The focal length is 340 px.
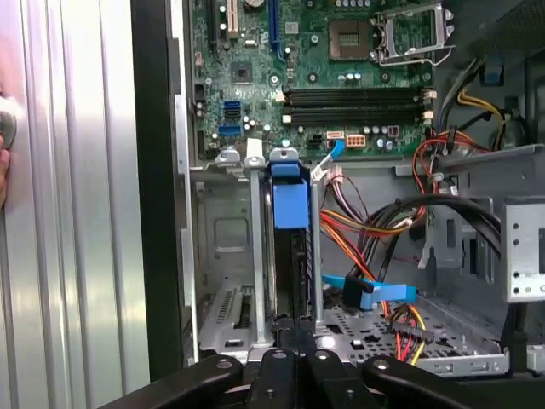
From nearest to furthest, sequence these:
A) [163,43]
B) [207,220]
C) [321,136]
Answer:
[163,43], [321,136], [207,220]

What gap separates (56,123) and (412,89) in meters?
0.375

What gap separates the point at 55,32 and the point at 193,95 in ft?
0.541

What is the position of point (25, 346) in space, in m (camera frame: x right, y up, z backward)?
(-0.266, -0.148, -0.359)

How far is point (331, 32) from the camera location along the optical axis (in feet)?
1.131

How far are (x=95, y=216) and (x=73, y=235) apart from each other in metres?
0.032

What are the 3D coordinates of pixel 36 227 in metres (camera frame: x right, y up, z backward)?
(-0.253, -0.020, -0.356)

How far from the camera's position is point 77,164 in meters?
0.357

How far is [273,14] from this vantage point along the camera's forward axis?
0.341 m

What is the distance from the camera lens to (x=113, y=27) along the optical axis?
1.154 feet

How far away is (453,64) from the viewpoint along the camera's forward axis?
14.00 inches

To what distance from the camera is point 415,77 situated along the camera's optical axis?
350 millimetres

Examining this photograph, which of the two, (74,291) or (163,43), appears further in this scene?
(74,291)

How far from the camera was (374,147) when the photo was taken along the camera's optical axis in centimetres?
35.1

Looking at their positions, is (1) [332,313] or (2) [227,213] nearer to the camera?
(1) [332,313]

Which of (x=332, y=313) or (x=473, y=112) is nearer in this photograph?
(x=332, y=313)

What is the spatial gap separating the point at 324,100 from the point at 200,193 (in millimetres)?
160

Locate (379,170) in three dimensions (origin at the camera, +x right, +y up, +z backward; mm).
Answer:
(115, 41, -362)

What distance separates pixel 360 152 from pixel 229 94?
14.8 cm

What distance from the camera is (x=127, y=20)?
1.155 ft

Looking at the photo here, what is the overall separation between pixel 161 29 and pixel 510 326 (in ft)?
0.956

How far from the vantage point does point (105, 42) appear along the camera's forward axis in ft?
1.155

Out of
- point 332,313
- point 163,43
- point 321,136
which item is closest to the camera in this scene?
point 163,43
